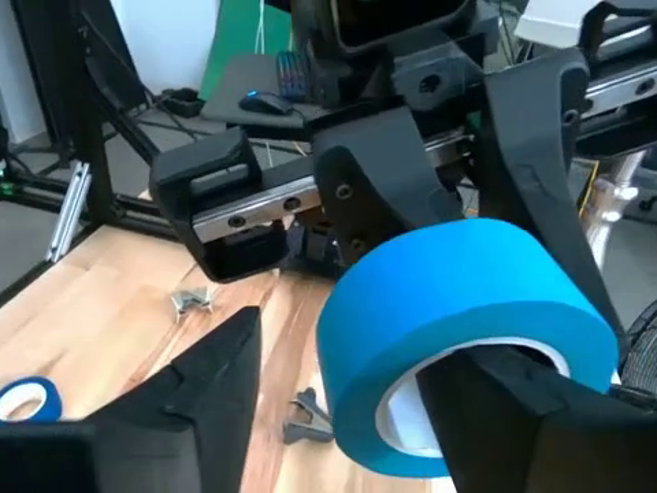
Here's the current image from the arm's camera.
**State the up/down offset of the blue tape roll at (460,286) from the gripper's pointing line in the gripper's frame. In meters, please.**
0.020 up

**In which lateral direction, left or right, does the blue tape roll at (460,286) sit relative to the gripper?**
right

